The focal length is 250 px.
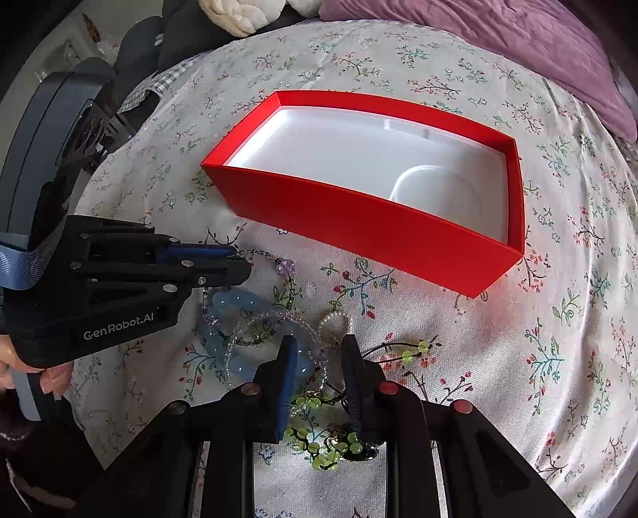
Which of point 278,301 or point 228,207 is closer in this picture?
point 278,301

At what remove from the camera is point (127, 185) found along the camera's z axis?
0.24 metres

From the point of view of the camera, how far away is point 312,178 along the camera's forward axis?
132mm

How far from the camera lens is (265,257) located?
158mm

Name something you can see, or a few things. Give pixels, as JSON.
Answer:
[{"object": "chunky pale-blue bead bracelet", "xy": [235, 303]}]

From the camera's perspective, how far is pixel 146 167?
245 mm

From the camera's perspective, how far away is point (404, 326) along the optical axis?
12.3 cm

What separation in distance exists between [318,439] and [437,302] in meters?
0.10

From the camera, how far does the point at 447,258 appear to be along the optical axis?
4.12 inches

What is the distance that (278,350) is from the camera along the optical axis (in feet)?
0.45

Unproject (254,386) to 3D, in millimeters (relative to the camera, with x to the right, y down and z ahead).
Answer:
(-22, 37, 78)

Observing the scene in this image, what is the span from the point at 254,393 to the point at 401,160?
141 millimetres

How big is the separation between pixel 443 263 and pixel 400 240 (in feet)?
0.08

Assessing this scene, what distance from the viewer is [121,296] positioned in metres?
0.08

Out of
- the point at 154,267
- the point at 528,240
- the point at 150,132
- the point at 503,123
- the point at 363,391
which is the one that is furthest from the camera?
the point at 150,132

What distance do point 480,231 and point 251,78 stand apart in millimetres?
372

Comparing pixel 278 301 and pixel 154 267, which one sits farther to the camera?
pixel 278 301

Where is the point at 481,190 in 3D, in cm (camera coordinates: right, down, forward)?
(9.2, -5.1, 11.1)
